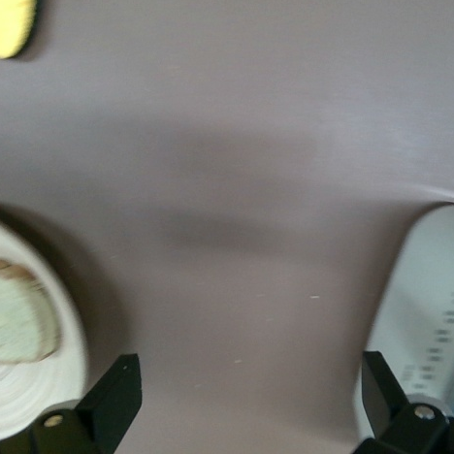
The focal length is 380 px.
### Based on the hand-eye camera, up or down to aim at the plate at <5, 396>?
Down.

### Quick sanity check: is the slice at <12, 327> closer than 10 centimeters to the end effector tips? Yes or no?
No.

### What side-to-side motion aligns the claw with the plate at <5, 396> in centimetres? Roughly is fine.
Left: 28 centimeters.

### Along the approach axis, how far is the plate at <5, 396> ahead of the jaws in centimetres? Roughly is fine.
~23 centimeters.

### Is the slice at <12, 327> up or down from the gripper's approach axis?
Down.

